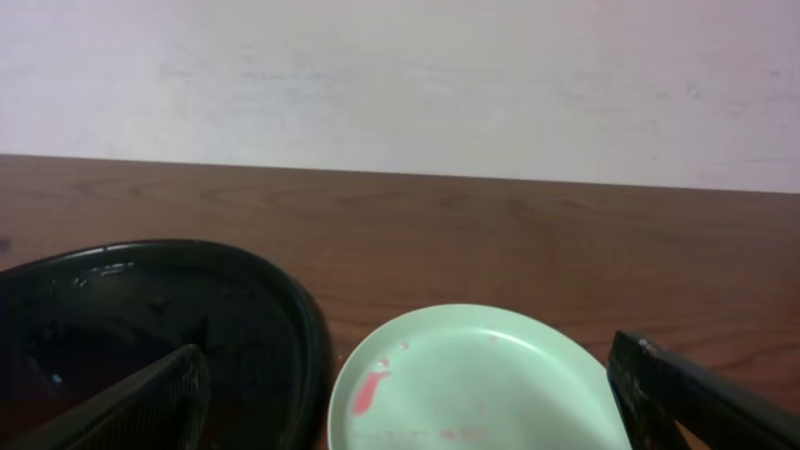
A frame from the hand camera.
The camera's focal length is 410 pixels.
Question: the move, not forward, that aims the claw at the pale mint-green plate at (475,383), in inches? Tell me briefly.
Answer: 2.2 in to the right and 6.1 in down.

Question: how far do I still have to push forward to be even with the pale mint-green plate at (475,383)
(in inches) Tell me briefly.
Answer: About 5.7 in.

